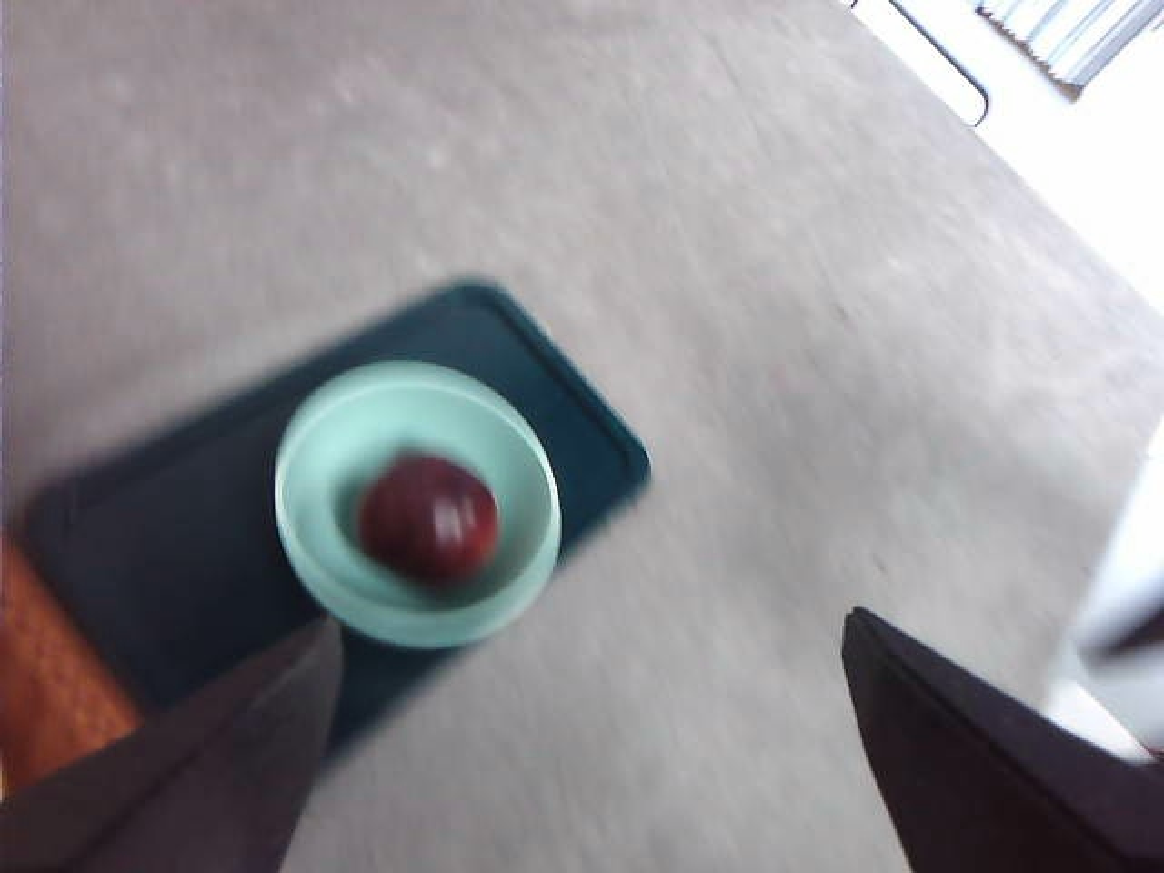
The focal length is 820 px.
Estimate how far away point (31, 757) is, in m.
0.285
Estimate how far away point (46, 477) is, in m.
0.356
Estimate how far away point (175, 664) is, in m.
0.338
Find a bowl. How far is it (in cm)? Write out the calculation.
Pixel: (324, 506)
Edges: (277, 505), (559, 505)
Span in pixels = 559 - 277 = 282 px
True span ~ 12.3 cm
Depth = focal length * true span / span in pixels = 820 * 12.3 / 282 = 35.8 cm
